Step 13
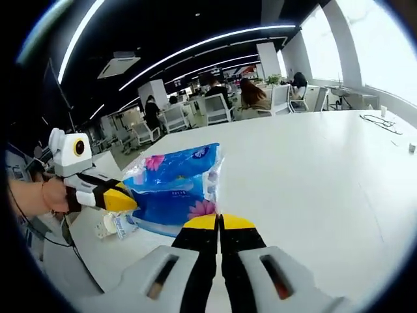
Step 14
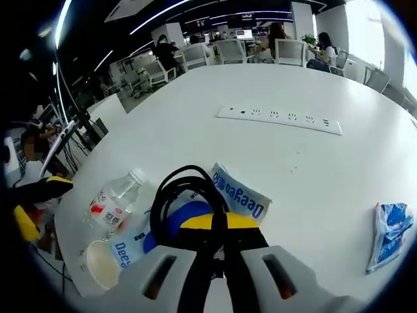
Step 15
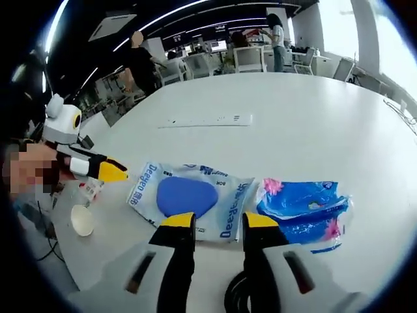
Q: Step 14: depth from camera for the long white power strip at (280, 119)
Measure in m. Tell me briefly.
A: 0.28 metres, roughly.
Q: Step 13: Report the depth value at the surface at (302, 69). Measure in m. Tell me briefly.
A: Estimated at 3.34 metres.
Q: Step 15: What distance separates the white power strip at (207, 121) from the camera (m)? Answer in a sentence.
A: I'd estimate 0.38 metres.
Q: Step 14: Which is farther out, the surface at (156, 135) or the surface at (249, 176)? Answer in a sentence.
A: It's the surface at (156, 135).
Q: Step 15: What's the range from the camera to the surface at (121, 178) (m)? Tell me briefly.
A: Close to 0.18 metres.
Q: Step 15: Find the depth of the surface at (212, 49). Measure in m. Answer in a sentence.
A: I'd say 2.59 metres.
